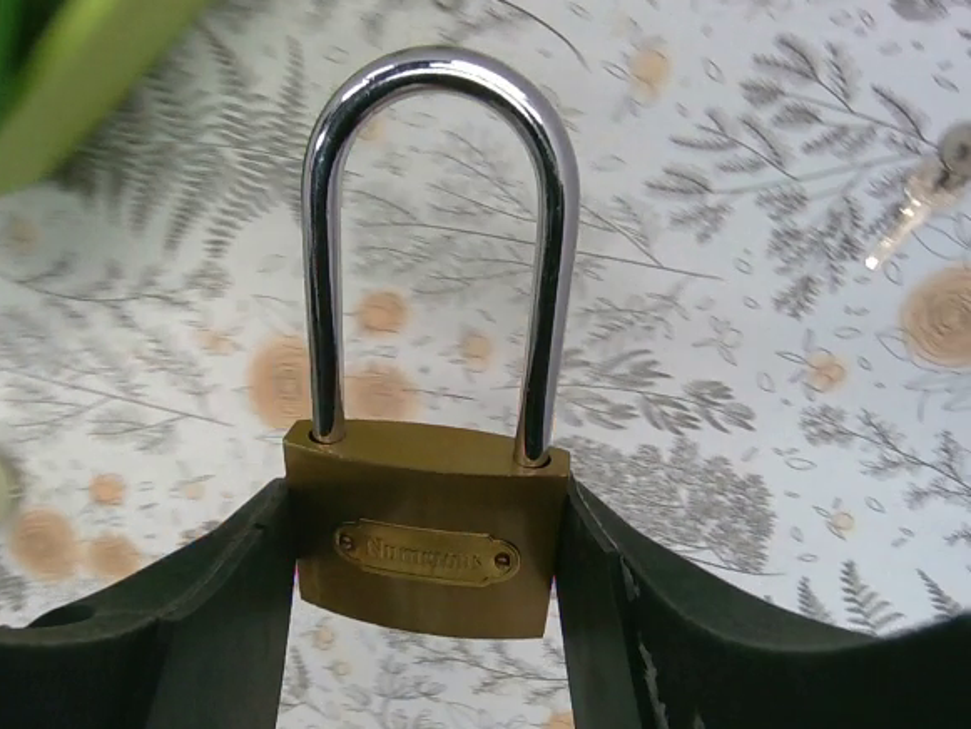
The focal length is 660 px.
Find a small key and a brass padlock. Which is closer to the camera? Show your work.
Small key: at (935, 188), depth ~ 24.8 cm
Brass padlock: at (430, 522), depth ~ 12.9 cm
Depths: 12.9 < 24.8
Closer to the camera: brass padlock
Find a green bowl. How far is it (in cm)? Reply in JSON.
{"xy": [99, 45], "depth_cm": 22.3}
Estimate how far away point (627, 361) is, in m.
0.281
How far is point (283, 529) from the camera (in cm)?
12.3
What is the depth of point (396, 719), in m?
0.337
